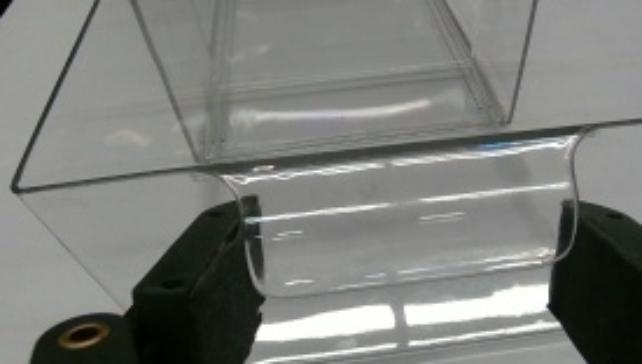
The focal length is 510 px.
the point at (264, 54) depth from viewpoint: 30 centimetres
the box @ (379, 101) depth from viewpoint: 27 centimetres
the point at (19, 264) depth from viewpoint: 22 centimetres
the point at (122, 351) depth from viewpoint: 6 centimetres
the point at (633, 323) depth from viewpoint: 7 centimetres
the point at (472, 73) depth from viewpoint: 27 centimetres
